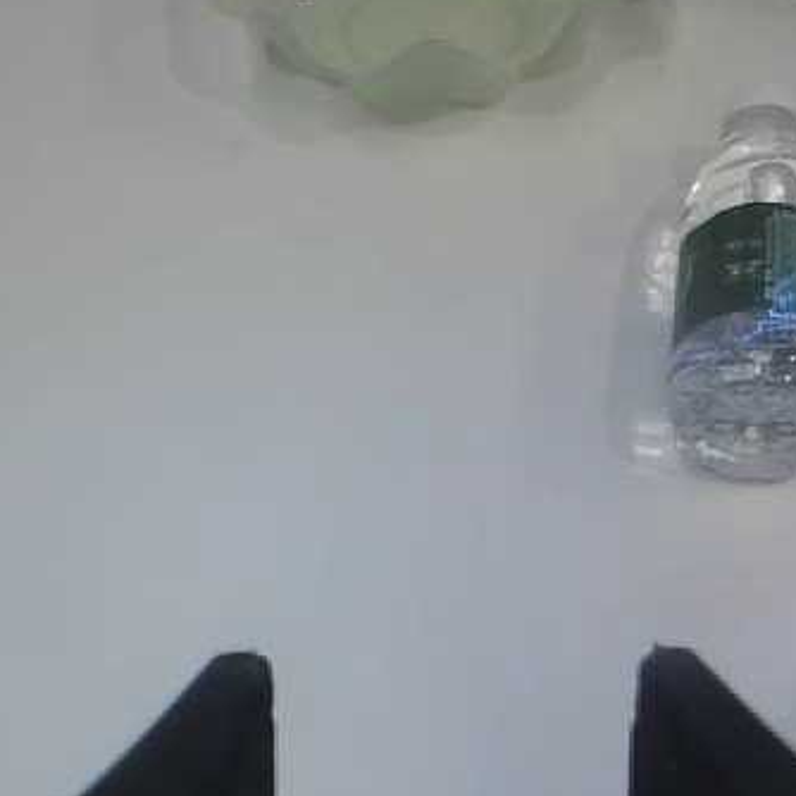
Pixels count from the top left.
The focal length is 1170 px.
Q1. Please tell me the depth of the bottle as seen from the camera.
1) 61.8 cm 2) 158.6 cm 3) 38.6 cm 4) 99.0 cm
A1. 3) 38.6 cm

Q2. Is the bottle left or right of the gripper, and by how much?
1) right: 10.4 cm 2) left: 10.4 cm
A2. 1) right: 10.4 cm

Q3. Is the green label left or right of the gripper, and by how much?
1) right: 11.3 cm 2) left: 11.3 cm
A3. 1) right: 11.3 cm

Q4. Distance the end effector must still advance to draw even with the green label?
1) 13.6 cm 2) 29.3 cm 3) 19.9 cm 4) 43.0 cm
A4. 2) 29.3 cm

